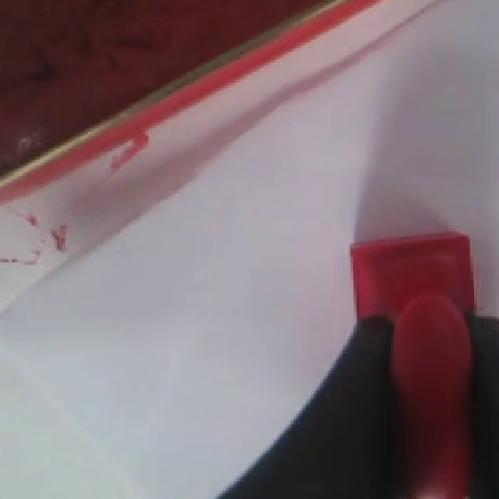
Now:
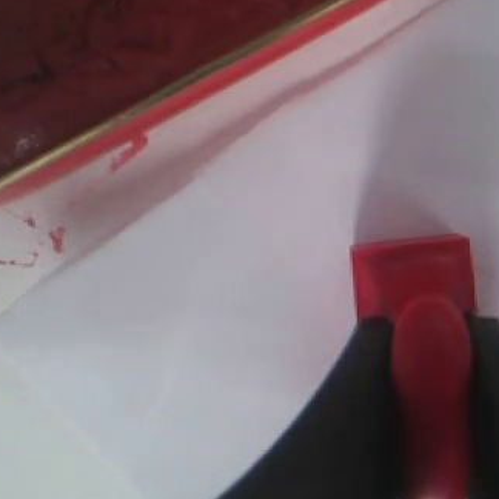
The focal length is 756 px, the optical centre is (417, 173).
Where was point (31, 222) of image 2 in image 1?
[33, 220]
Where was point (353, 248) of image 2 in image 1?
[353, 247]
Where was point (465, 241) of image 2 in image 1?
[465, 239]
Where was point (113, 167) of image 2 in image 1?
[114, 165]
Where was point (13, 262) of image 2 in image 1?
[15, 260]
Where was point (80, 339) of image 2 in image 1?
[82, 337]
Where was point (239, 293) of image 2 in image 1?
[240, 291]
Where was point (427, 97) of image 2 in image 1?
[427, 96]
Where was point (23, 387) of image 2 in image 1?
[25, 384]
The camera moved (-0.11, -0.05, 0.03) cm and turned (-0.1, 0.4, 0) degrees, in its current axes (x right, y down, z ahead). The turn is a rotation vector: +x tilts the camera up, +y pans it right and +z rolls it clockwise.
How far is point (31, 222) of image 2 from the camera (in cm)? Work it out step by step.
Match in image 1: (33, 220)
Lens distortion: small
Without the rotation = (33, 220) rotated by (0.1, -0.4, 0) degrees = (26, 219)
Disparity in x = 26 - 31 = -5 px, too small to triangulate
Estimated depth ≈ 14.0 cm
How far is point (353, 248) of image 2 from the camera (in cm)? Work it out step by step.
Match in image 1: (353, 247)
Lens distortion: small
Without the rotation = (353, 247) rotated by (0.1, -0.4, 0) degrees = (348, 246)
Disparity in x = 348 - 353 = -5 px, too small to triangulate
Estimated depth ≈ 13.6 cm
